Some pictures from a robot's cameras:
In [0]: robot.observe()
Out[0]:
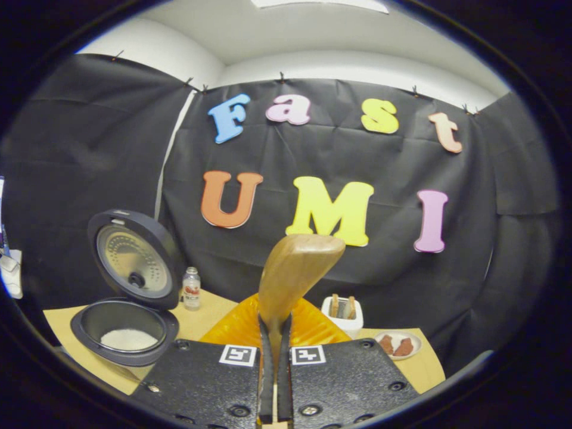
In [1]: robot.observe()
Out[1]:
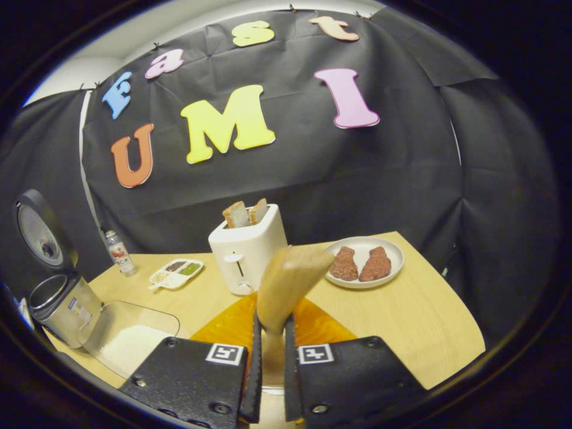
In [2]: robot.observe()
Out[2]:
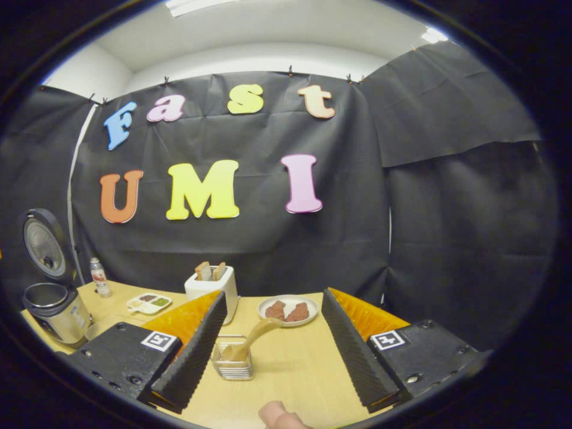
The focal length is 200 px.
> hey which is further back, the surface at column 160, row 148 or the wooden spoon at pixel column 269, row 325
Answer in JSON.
{"estimate": "surface at column 160, row 148"}
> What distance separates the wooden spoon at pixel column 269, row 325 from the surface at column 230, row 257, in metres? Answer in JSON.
{"estimate_m": 0.583}
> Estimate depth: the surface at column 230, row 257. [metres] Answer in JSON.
{"estimate_m": 0.808}
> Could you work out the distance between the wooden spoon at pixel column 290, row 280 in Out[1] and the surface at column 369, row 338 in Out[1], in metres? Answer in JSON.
{"estimate_m": 0.055}
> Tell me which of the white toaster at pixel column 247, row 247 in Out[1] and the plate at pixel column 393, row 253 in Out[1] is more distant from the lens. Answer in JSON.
{"estimate": "plate"}
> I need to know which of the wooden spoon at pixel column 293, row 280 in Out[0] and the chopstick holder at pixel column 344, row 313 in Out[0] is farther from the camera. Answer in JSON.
{"estimate": "chopstick holder"}
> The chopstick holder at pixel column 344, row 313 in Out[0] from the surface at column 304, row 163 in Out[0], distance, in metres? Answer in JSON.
{"estimate_m": 0.726}
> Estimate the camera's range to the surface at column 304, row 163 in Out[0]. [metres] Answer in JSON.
{"estimate_m": 0.870}
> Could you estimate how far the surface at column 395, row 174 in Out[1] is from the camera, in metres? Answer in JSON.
{"estimate_m": 0.597}
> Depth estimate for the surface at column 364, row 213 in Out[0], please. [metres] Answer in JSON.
{"estimate_m": 0.781}
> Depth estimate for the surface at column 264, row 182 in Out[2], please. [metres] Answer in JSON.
{"estimate_m": 0.865}
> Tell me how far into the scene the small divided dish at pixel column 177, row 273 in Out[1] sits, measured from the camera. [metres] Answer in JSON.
{"estimate_m": 0.497}
